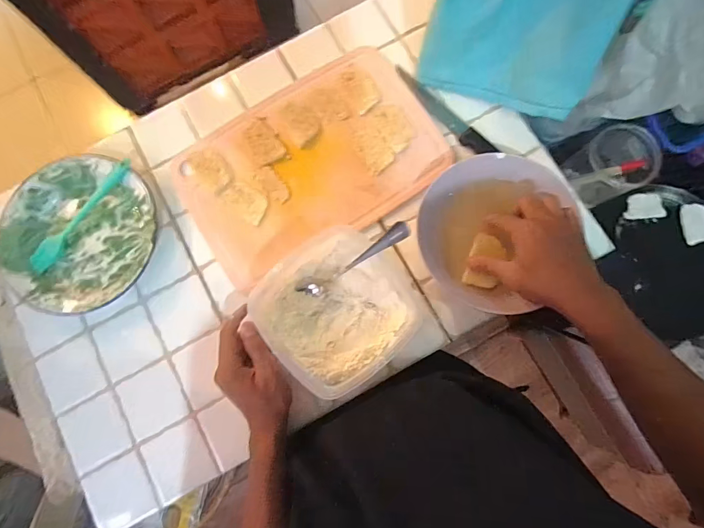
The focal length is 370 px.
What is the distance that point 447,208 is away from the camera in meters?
0.469

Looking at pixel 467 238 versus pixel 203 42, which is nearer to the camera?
pixel 467 238

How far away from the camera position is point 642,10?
456 millimetres

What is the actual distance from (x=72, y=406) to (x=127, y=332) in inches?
4.39

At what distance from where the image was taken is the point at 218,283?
50.1cm

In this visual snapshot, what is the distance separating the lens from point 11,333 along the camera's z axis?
1.654 feet

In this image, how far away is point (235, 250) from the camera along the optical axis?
502 millimetres

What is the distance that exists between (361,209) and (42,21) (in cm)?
124.4

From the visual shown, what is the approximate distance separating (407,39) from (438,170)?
0.205 m

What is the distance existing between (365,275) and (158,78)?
1.420 m

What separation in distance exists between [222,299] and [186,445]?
0.188 m

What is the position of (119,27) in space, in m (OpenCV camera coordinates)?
(-0.781, -0.793, 1.246)

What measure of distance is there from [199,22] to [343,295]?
1.521 metres

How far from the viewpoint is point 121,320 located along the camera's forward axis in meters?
0.491

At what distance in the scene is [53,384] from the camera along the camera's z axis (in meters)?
0.481

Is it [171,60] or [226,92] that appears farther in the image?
[171,60]

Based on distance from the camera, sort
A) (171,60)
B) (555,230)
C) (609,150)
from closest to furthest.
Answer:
(555,230) → (609,150) → (171,60)

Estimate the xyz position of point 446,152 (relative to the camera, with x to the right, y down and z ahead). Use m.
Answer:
(0.128, -0.151, 0.504)

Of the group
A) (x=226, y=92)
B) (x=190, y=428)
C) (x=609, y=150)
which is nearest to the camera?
(x=190, y=428)

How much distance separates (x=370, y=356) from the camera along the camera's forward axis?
1.479 ft

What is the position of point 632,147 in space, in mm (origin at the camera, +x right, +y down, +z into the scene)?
(495, -205, 663)

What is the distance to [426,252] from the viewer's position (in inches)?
18.07
